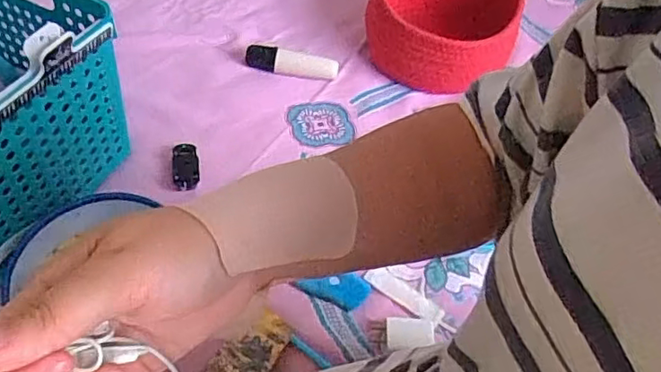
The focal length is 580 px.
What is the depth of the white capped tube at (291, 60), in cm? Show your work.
Endpoints: (243, 55), (339, 71)
Physical span ≈ 14.1 cm
Span in the image = √((339 - 243)² + (71 - 55)²) = 97 px
Depth = focal length × physical span / span in the image = 580 × 14.1 / 97 = 84.3 cm
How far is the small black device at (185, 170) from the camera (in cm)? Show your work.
Endpoints: (184, 143), (186, 191)
Physical span ≈ 5.9 cm
Span in the image = √((186 - 184)² + (191 - 143)²) = 48 px
Depth = focal length × physical span / span in the image = 580 × 5.9 / 48 = 71.3 cm
